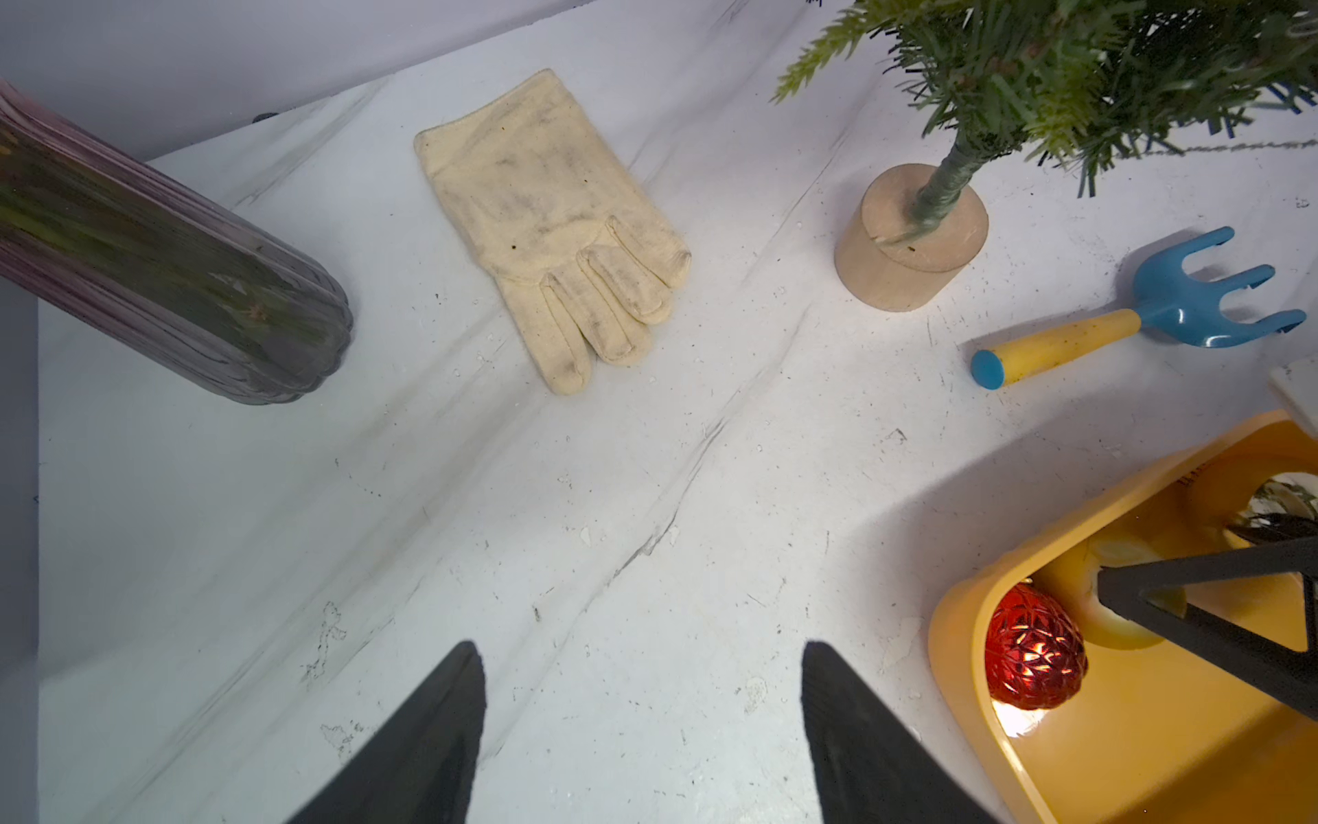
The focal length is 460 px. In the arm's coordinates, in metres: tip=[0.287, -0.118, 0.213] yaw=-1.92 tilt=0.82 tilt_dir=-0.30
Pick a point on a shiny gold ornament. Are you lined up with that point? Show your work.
Shiny gold ornament: at (1112, 623)
Going straight down, the gripper lands at: (668, 612)
Gap right in the picture ≈ 0.229 m
Gap up in the picture ≈ -0.004 m
Picture right, in the arm's axes = (cos(yaw), sin(yaw)) = (cos(-1.92), sin(-1.92)) = (-0.342, -0.940)
Picture up, in the arm's axes = (-sin(yaw), cos(yaw)) = (0.940, -0.342)
Move = gap right * picture right + gap up * picture up = 0.229 * (-0.342, -0.940) + (-0.004) * (0.940, -0.342) = (-0.082, -0.214) m
Target = tip + move = (0.287, -0.118) + (-0.082, -0.214) = (0.205, -0.332) m
Distance to move = sqrt((-0.082)^2 + (-0.214)^2) = 0.229 m
Lined up (within 0.02 m)? 0.229 >= 0.02, so no
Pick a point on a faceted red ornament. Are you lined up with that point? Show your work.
Faceted red ornament: at (1033, 650)
Going straight down, the gripper lands at: (668, 612)
Gap right in the picture ≈ 0.182 m
Gap up in the picture ≈ -0.016 m
Picture right, in the arm's axes = (cos(yaw), sin(yaw)) = (cos(-1.92), sin(-1.92)) = (-0.342, -0.940)
Picture up, in the arm's axes = (-sin(yaw), cos(yaw)) = (0.940, -0.342)
Move = gap right * picture right + gap up * picture up = 0.182 * (-0.342, -0.940) + (-0.016) * (0.940, -0.342) = (-0.077, -0.166) m
Target = tip + move = (0.287, -0.118) + (-0.077, -0.166) = (0.210, -0.284) m
Distance to move = sqrt((-0.077)^2 + (-0.166)^2) = 0.183 m
Lined up (within 0.02 m)? 0.183 >= 0.02, so no
